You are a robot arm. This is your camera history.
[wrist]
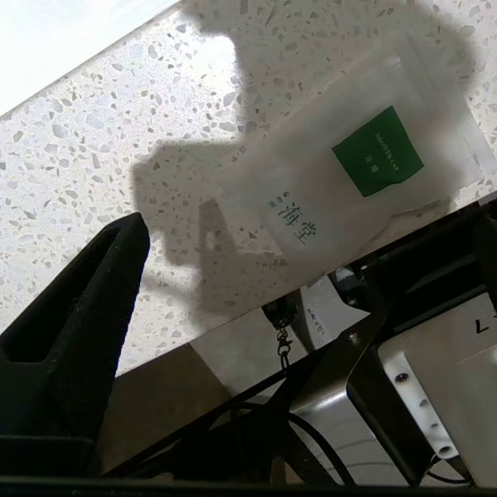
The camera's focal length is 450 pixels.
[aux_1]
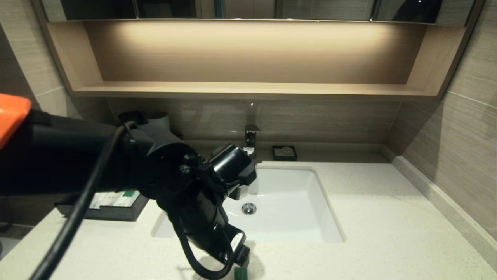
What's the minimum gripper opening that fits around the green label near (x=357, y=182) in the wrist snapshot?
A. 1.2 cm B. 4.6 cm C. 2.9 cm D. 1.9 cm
C. 2.9 cm
